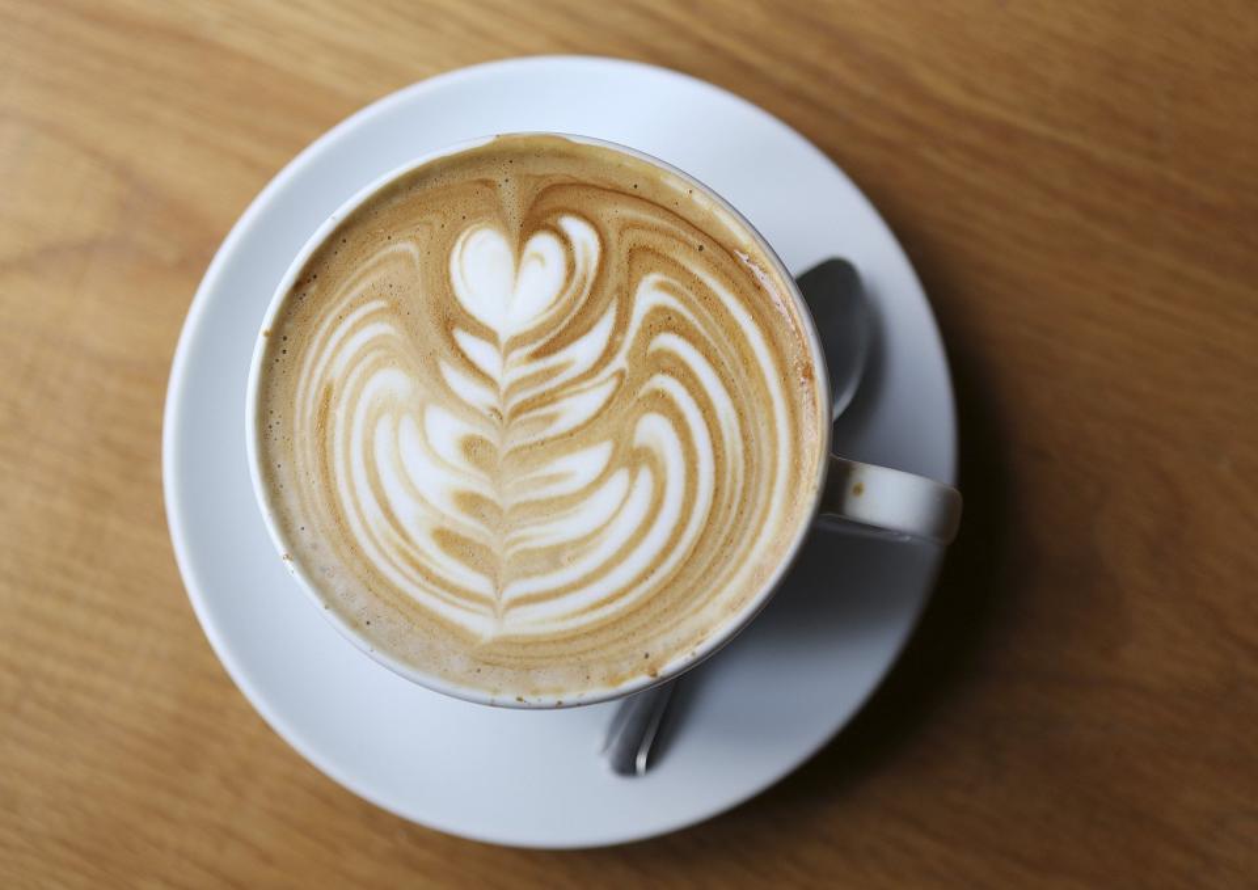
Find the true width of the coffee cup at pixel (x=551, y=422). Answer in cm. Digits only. 10.3
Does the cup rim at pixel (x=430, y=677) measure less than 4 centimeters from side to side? no
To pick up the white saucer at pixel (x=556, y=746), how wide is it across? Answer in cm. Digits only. 15.7
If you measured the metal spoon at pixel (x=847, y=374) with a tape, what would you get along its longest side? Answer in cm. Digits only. 10.9
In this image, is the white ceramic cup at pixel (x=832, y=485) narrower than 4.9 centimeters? no
